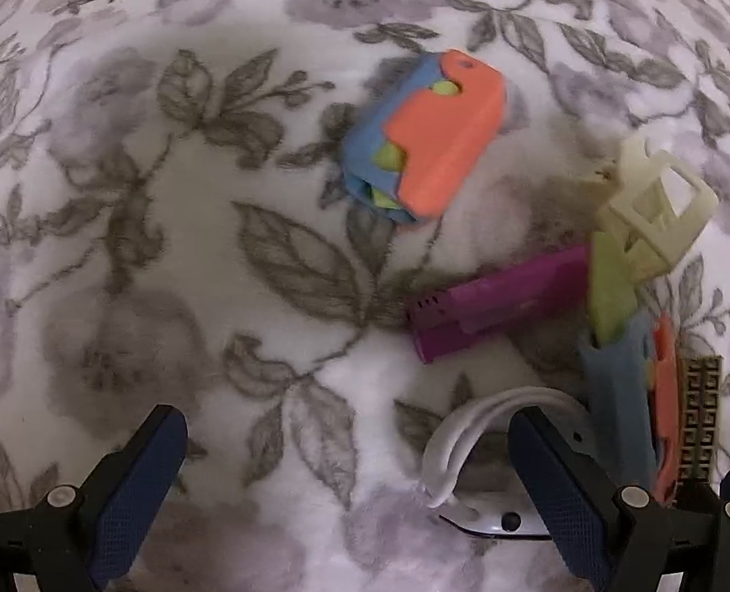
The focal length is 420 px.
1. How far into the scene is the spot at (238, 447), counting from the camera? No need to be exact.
About 0.13 m from the camera.
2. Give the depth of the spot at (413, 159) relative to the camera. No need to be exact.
Close to 0.13 m.
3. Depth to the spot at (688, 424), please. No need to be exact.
0.11 m or so.
